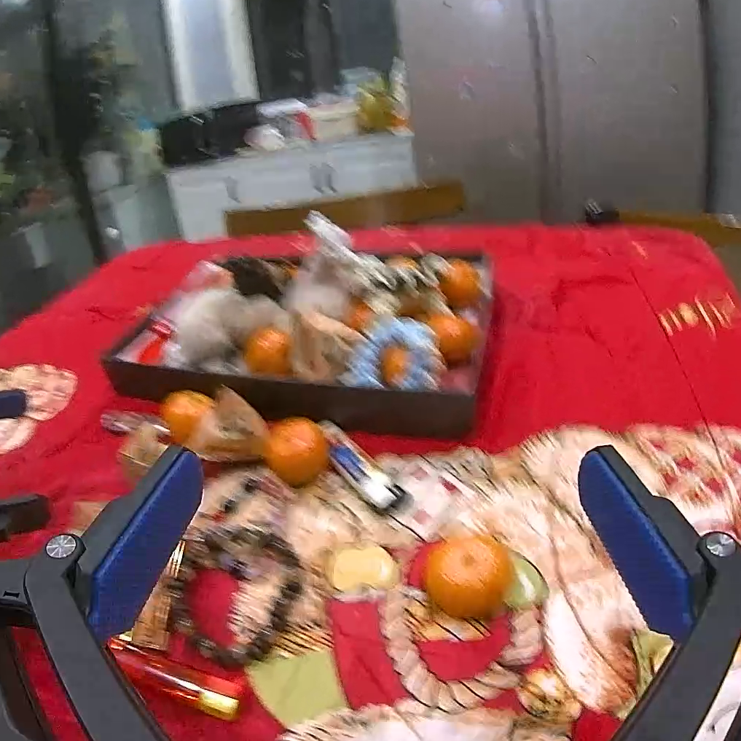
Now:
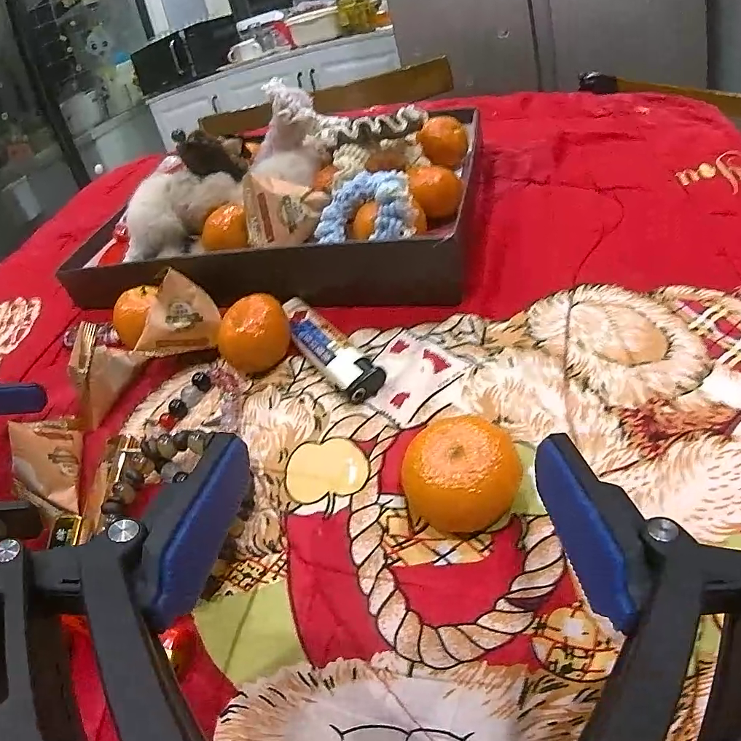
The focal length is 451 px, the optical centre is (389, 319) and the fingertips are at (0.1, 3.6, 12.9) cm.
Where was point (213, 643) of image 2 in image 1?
[266, 694]
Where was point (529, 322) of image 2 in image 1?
[524, 457]
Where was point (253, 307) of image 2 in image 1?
[298, 429]
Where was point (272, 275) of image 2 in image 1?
[312, 401]
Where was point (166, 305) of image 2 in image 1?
[220, 417]
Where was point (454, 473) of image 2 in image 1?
[467, 574]
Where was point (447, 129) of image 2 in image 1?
[466, 277]
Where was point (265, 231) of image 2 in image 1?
[307, 360]
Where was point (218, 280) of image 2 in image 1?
[263, 399]
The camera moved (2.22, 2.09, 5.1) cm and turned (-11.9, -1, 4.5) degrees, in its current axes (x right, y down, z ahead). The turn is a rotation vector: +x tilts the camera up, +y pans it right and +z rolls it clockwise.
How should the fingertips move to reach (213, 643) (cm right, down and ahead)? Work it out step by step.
Same point in image 1: (266, 694)
Lens distortion: too large to triangulate
Depth ≈ 11.4 cm
Right of the camera ≈ -5.9 cm
Down from the camera ≈ 10.9 cm
From the fingertips = (right, down, depth) - fingertips = (-5.9, 10.9, 11.4) - (0.1, 3.6, 12.9) = (-6.0, 7.3, -1.5) cm
Would closing now pinch that exact spot? no
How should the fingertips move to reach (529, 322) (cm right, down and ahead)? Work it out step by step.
Same point in image 1: (524, 457)
Lens distortion: too large to triangulate
Depth ≈ 19.9 cm
Right of the camera ≈ 6.4 cm
Down from the camera ≈ 0.1 cm
From the fingertips = (right, down, depth) - fingertips = (6.4, 0.1, 19.9) - (0.1, 3.6, 12.9) = (6.3, -3.5, 7.0) cm
Would closing now pinch that exact spot? no
